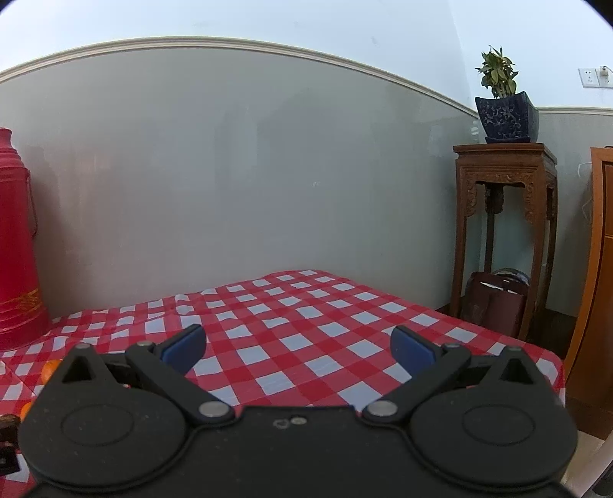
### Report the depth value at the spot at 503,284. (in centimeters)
79.1 cm.

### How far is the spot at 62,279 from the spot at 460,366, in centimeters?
61.5 cm.

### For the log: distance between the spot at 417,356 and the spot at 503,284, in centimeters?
94.9 cm.

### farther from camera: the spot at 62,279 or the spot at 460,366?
The spot at 62,279.

